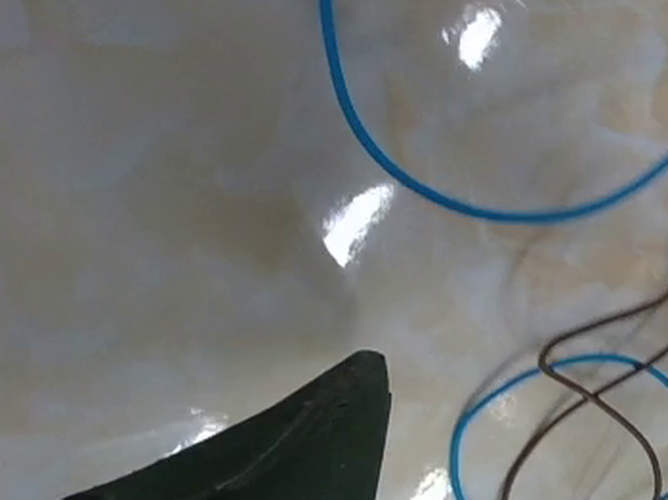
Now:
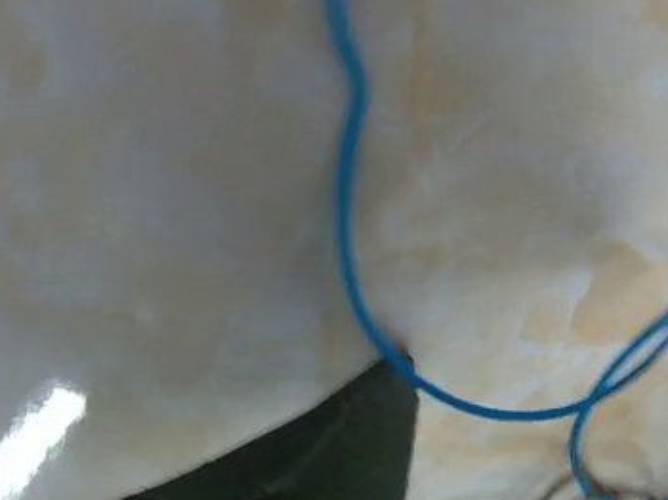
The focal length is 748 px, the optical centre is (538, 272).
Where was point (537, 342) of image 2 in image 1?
[617, 130]
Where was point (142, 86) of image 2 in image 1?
out of view
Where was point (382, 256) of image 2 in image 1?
[437, 6]
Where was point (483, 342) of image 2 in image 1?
[558, 125]
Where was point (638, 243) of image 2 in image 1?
out of view
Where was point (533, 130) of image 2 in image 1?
out of view
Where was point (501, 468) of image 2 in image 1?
[598, 295]
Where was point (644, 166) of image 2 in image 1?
out of view
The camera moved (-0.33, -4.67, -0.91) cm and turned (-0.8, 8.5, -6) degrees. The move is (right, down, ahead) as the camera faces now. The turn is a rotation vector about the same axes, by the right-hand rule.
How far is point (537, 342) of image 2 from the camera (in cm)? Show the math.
Match in image 1: (617, 130)
Lens distortion: small
With the camera's turn undone = (617, 130) rotated by (0.8, -8.5, 6) degrees = (521, 123)
Shift in y = 123 - 342 = -219 px
Pixels from centre = 123 - 272 = -149 px
Depth = (focal length * move down - pixels from centre * move ahead) / shift = (748 * (-4.67) - (-149) * (-0.91)) / (-219) = (-3493.16 - 135.59) / (-219) = -3628.75 / (-219) = 16.6 cm
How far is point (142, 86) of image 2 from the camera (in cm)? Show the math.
Match in image 1: out of view, so can't triangulate
Depth ≈ 9.6 cm
